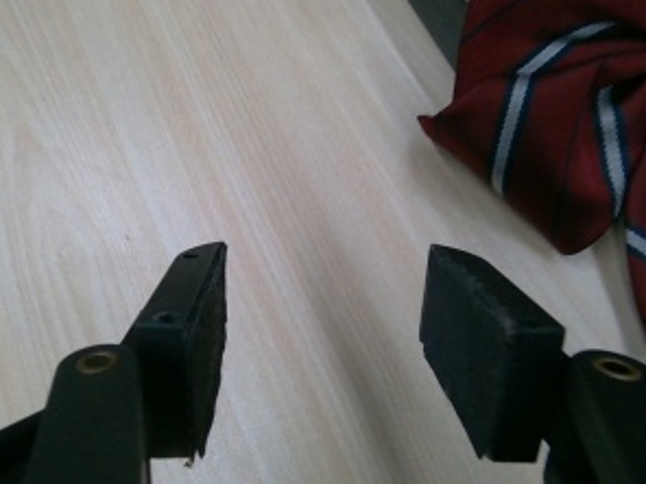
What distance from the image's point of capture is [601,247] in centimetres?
16.7

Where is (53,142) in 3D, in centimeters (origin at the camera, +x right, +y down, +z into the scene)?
(-10.8, -4.0, 18.0)

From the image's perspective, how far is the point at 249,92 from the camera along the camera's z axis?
18.1cm

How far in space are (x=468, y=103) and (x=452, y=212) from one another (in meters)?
0.04

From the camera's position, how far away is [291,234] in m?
0.17

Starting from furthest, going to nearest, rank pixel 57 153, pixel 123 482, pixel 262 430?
pixel 57 153
pixel 262 430
pixel 123 482

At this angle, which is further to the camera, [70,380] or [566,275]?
[566,275]

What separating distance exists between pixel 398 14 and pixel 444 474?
164mm

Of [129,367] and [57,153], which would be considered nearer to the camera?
[129,367]

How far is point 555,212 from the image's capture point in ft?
0.50

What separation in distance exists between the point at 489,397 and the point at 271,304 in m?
0.10

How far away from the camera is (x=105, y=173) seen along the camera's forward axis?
17.7 cm

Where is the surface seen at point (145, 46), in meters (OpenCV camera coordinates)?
(-0.072, -0.079, 0.186)

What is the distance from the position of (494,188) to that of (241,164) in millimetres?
88

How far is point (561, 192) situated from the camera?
0.488 feet

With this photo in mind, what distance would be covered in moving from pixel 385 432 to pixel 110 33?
0.610ft

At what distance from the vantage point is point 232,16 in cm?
18.7

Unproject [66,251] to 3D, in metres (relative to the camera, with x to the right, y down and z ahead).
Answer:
(-0.097, 0.004, 0.171)

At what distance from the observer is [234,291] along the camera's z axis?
0.17 metres

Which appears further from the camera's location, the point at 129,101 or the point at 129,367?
the point at 129,101

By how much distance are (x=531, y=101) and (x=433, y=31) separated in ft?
0.20

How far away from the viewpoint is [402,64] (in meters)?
0.18

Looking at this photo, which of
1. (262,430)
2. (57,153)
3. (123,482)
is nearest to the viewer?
(123,482)
